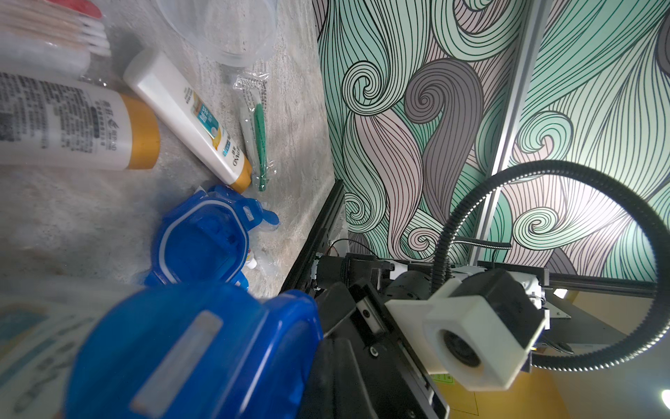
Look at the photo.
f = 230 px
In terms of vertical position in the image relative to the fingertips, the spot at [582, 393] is further down.
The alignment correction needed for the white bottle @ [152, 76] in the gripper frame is 0.111 m left and 0.094 m up.
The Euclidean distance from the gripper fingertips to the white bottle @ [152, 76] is 0.180 m.
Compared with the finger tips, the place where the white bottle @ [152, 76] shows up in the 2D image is higher.
